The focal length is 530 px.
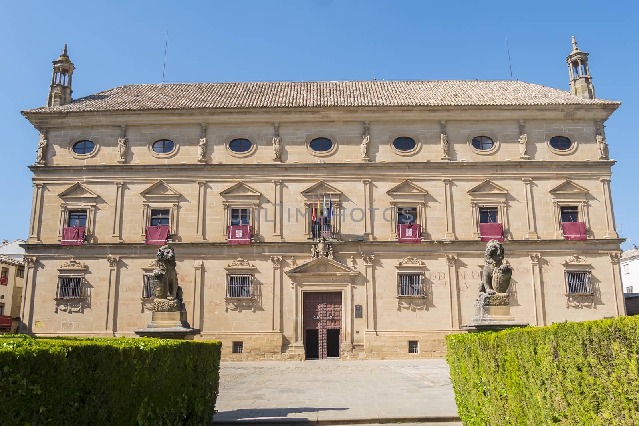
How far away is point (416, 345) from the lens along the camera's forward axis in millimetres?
28391

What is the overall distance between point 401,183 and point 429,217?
2.51 m

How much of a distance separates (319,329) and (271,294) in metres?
3.25

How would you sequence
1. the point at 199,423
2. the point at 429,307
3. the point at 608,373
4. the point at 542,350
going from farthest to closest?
the point at 429,307
the point at 199,423
the point at 542,350
the point at 608,373

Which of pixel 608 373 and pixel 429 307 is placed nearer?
pixel 608 373

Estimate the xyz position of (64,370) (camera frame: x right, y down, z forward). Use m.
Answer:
(-2.53, 1.56, 5.25)

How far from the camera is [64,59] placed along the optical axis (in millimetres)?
33469

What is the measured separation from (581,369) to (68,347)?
5.38m

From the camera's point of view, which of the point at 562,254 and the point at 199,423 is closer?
the point at 199,423

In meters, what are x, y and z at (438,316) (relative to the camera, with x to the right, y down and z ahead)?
(6.43, 5.60, 28.59)

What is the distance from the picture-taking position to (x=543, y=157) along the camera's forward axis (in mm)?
30672

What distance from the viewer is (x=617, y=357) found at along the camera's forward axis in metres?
5.10

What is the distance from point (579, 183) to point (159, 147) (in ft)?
80.3

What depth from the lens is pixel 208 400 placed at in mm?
10328

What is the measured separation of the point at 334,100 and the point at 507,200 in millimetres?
11785

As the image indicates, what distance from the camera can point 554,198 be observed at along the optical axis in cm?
3009

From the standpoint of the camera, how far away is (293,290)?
1139 inches

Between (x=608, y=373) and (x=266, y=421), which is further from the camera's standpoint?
(x=266, y=421)

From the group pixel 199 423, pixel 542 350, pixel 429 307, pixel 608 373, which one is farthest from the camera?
pixel 429 307

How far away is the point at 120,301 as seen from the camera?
94.9 feet

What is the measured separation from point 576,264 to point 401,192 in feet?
33.8

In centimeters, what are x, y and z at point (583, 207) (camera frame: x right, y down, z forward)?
(1499, -34, 2998)

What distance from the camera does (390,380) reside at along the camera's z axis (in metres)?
17.7
